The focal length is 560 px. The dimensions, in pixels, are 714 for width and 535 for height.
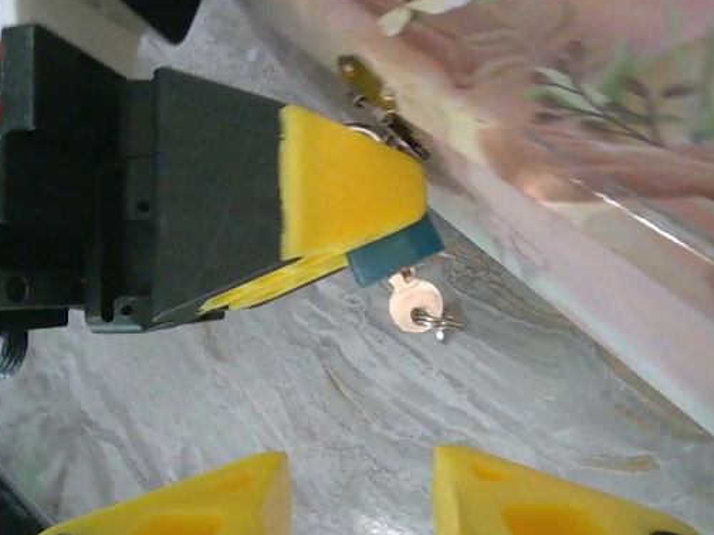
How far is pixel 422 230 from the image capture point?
5.52 inches

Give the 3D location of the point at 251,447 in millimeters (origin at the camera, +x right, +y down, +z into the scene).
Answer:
(-59, 102, 312)

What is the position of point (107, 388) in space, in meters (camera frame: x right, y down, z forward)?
(-0.182, 0.088, 0.402)

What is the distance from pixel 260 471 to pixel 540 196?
0.065 m

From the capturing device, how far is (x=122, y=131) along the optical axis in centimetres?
13.6

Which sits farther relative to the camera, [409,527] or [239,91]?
[409,527]

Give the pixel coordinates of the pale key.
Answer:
(409, 304)

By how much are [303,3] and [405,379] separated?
17.6cm

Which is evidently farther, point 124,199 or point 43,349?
point 43,349

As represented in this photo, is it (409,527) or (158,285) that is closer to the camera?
(158,285)

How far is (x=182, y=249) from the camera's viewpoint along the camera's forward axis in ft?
0.414

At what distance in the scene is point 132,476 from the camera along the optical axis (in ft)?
1.206

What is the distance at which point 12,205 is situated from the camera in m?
0.113

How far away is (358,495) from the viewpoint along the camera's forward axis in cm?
26.7

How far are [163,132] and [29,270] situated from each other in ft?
0.144

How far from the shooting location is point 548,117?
0.094m

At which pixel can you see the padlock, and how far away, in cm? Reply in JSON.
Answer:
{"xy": [392, 253], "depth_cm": 14.1}

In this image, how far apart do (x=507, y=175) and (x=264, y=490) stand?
67 mm

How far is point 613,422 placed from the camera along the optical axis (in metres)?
0.209
